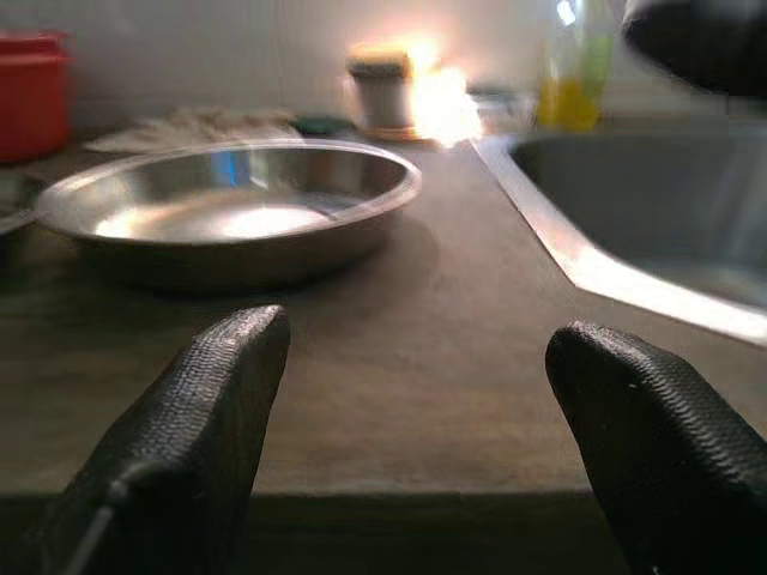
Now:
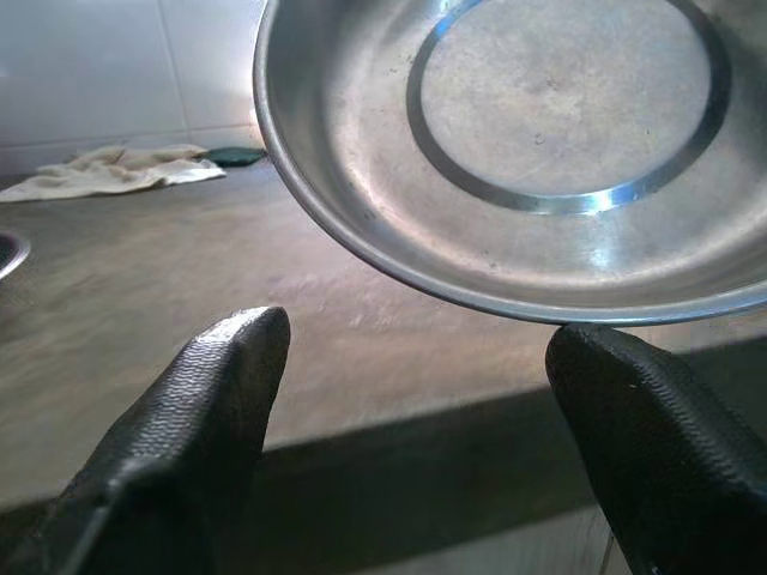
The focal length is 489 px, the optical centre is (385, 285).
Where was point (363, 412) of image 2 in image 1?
[277, 476]
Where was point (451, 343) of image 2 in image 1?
[440, 393]
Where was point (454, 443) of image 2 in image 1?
[401, 540]
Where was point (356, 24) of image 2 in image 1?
out of view
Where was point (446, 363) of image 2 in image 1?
[419, 424]
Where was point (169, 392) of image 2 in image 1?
on the gripper
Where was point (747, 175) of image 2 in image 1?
out of view
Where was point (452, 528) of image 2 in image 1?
out of view
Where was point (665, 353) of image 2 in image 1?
on the gripper
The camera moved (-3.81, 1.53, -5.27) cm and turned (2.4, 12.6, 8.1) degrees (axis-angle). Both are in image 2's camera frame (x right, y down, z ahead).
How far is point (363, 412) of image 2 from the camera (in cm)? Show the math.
In image 1: (277, 476)
Lens distortion: small
With the camera's turn undone = (277, 476) rotated by (-2.4, -12.6, -8.1) degrees = (187, 537)
Shift in x = 187 - 363 = -176 px
Pixels from centre = 187 - 385 = -198 px
Depth = (focal length * move right - pixels from centre * move ahead) / shift = (489 * (-3.81) - (-198) * (-5.27)) / (-176) = (-1863.09 - 1043.46) / (-176) = -2906.55 / (-176) = 16.5 cm
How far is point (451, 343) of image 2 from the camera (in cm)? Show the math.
In image 1: (440, 393)
Lens distortion: small
With the camera's turn undone = (440, 393) rotated by (-2.4, -12.6, -8.1) degrees = (349, 413)
Shift in x = 349 - 451 = -102 px
Pixels from centre = 349 - 385 = -36 px
Depth = (focal length * move right - pixels from centre * move ahead) / shift = (489 * (-3.81) - (-36) * (-5.27)) / (-102) = (-1863.09 - 189.72) / (-102) = -2052.81 / (-102) = 20.1 cm
